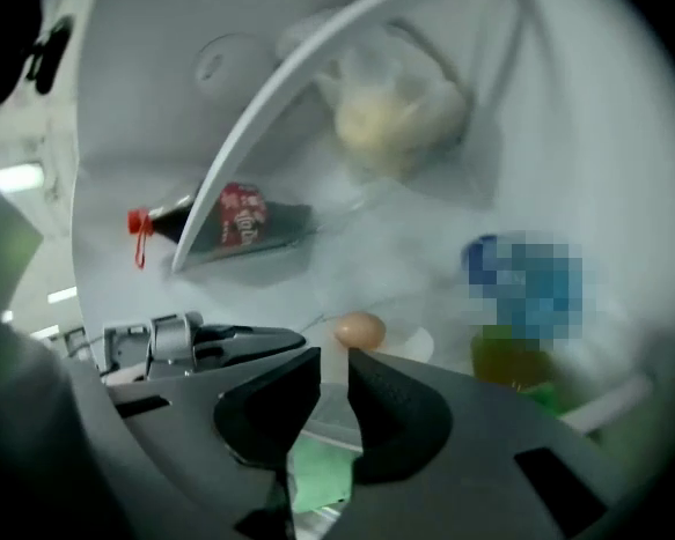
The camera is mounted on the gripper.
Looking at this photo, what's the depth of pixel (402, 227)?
approx. 312 mm

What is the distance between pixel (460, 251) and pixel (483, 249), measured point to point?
approx. 132 mm

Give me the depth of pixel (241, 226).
approx. 218 mm

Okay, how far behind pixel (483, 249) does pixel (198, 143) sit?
approx. 55 mm

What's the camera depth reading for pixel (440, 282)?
approx. 300 mm

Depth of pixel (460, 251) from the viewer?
approx. 273 mm

